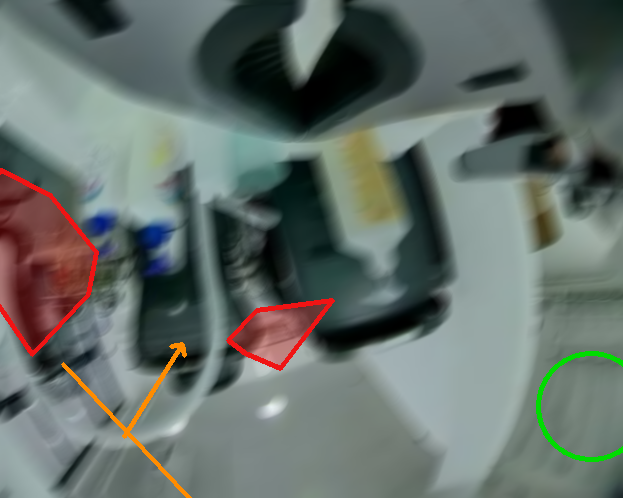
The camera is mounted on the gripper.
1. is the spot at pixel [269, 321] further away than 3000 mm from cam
yes
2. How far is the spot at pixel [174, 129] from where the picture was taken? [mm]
178 mm
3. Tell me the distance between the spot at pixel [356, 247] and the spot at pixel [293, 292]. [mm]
392 mm
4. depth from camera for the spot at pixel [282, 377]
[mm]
4772 mm
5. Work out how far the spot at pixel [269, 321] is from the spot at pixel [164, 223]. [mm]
5582 mm
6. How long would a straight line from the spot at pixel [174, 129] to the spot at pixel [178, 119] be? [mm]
18 mm
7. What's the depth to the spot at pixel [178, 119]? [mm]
178 mm
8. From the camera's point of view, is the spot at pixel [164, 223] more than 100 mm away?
yes
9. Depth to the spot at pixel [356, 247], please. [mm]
263 mm
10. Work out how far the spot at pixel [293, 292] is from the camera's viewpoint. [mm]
605 mm
